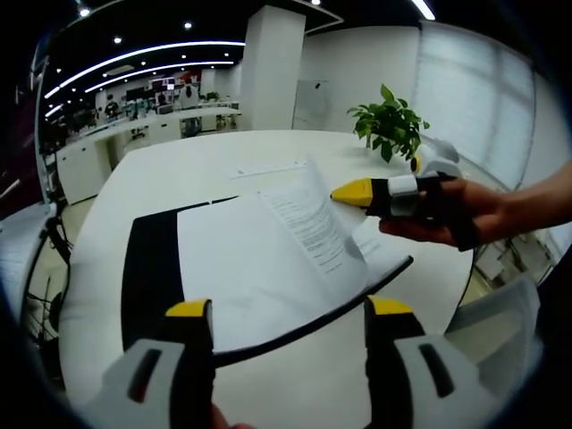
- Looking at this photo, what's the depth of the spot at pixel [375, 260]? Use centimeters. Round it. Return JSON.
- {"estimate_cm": 29}
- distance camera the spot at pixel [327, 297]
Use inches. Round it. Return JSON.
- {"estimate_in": 9}
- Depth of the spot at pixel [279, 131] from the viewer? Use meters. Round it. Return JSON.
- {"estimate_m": 1.07}
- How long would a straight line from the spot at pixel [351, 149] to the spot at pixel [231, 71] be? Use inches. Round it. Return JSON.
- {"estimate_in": 286}
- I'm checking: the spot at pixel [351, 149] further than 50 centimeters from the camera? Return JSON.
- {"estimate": true}
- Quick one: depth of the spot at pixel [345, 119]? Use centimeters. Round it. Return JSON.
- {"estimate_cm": 265}
